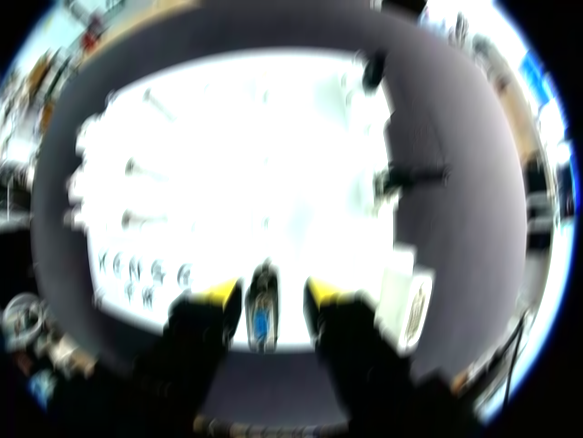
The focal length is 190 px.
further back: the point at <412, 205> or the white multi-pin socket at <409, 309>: The point at <412, 205>.
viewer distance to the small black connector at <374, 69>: 0.089 m.
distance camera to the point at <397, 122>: 0.137 m.
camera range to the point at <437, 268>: 0.133 m.
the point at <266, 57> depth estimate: 0.135 m.
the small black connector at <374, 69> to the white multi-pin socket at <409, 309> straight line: 0.142 m.
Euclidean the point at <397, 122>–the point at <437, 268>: 0.140 m.
